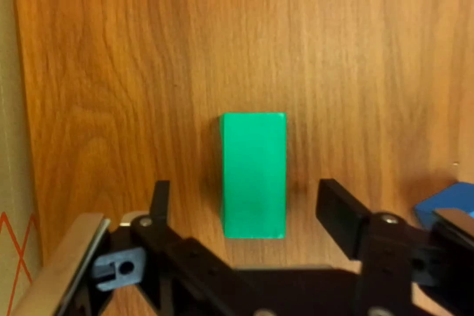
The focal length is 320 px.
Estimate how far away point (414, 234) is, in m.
0.12
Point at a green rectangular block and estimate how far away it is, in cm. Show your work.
Pixel: (252, 131)
Edges: (253, 113), (253, 238)
Size in pixels = 238 - 113 = 125 px
Real size: about 6.3 cm
Depth = focal length * real size / size in pixels = 320 * 6.3 / 125 = 16.1 cm
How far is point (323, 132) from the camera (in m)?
0.19
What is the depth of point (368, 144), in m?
0.19
